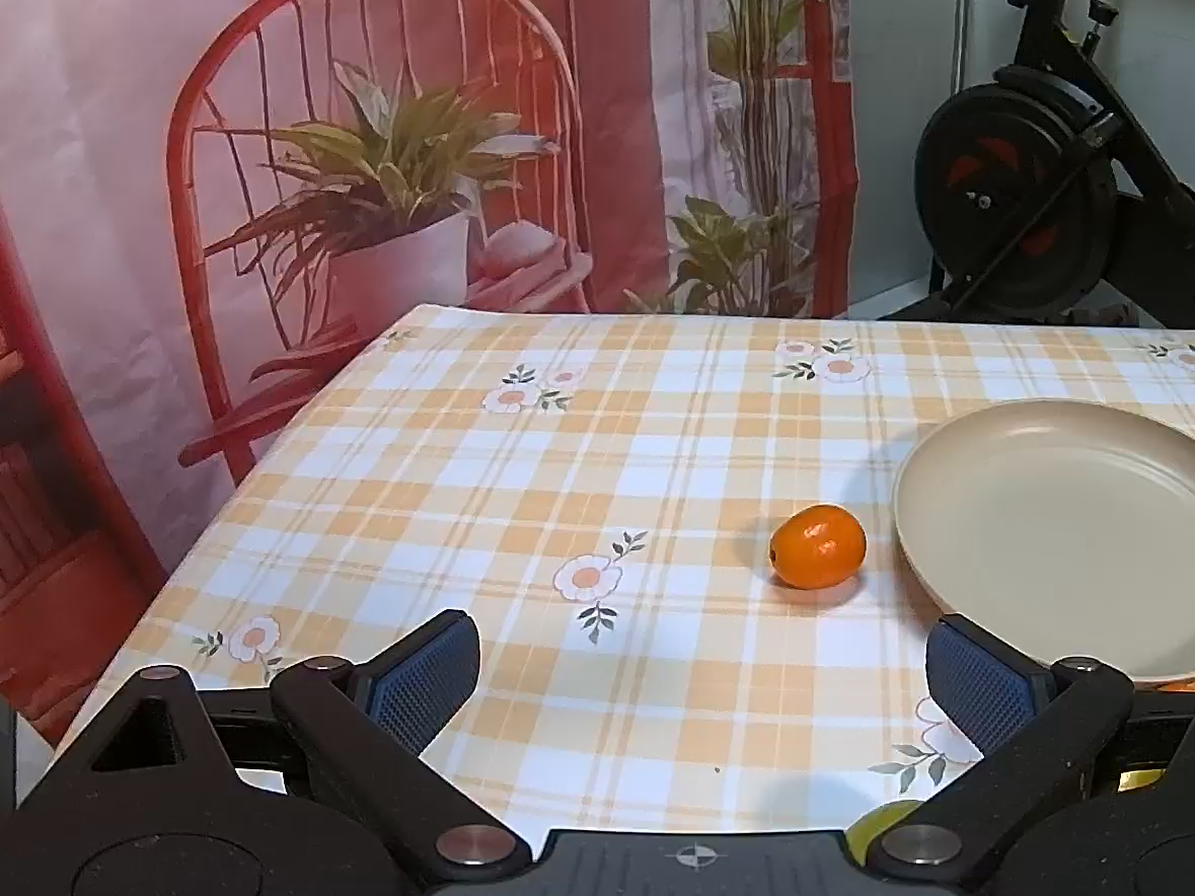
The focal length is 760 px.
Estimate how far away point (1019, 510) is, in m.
0.346
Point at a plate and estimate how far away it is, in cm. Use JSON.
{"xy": [1090, 527], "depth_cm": 33.2}
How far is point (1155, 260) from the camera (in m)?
1.119
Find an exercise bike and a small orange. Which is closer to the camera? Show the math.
Exercise bike: at (1120, 193), depth ≈ 115.5 cm
Small orange: at (818, 547), depth ≈ 31.1 cm
Comparison: 31.1 < 115.5
Closer to the camera: small orange
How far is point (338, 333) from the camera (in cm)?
60.1
